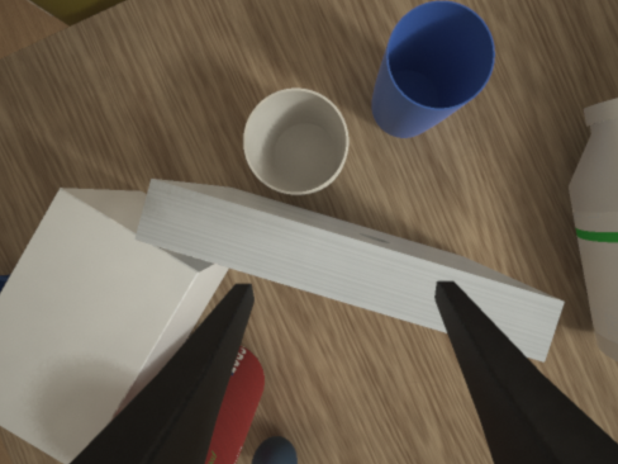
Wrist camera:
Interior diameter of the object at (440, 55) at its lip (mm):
58
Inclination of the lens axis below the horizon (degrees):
82
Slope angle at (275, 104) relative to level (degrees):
88
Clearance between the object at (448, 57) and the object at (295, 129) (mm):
31
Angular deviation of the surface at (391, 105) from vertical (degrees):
1
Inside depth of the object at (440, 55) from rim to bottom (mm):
83
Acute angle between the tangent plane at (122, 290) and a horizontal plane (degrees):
0
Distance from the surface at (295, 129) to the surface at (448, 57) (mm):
126
